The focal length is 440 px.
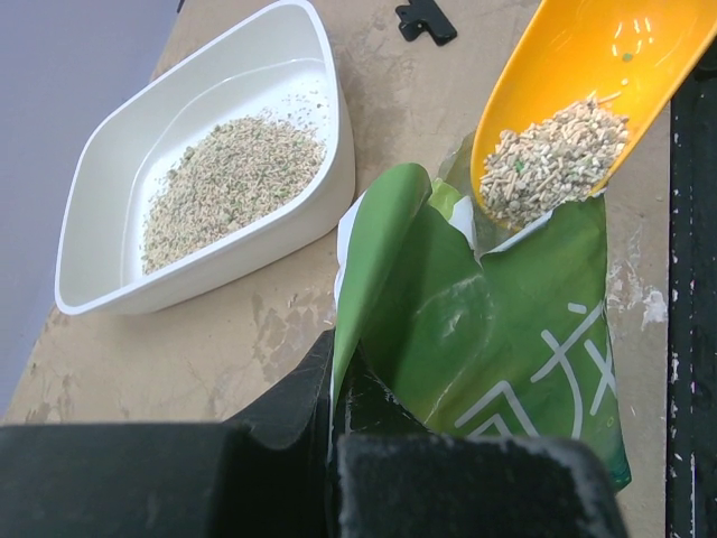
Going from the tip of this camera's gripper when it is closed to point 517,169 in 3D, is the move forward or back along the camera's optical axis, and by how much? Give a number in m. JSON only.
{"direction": "forward", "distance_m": 0.032}

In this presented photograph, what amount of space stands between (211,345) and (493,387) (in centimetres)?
35.0

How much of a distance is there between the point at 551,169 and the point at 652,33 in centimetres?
6.0

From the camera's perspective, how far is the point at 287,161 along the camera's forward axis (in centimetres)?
45.3

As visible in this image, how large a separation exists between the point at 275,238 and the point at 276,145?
0.151 m

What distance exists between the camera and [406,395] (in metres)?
0.131

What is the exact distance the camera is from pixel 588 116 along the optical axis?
17.3 centimetres

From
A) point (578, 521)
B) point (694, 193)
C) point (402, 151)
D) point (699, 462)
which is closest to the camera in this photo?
point (578, 521)

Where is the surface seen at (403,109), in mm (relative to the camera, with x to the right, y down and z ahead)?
(37, -158, 423)

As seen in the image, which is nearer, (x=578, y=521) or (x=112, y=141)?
(x=578, y=521)

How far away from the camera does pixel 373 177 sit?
0.409 meters

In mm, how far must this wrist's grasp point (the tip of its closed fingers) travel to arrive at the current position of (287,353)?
247

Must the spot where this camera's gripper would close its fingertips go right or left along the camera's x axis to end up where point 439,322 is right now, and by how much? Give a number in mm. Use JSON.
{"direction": "right", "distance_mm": 31}

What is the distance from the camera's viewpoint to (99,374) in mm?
492

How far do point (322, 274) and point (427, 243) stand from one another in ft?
0.871

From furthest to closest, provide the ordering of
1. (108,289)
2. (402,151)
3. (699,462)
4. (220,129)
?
(220,129)
(108,289)
(402,151)
(699,462)

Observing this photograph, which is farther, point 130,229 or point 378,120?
point 130,229

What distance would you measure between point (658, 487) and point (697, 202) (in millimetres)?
175

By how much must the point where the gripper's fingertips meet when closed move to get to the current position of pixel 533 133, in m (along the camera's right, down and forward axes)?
(0.079, -0.082, 0.034)

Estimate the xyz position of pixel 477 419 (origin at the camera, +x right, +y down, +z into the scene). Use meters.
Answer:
(0.035, 0.046, 0.137)

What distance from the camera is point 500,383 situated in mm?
139

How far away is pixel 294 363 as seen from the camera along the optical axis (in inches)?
14.85

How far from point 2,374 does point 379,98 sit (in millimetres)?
600

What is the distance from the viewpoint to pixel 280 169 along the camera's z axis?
17.58 inches

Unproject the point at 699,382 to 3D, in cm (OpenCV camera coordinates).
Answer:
(18.8, 6.2, 24.3)

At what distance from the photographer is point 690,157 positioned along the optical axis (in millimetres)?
287
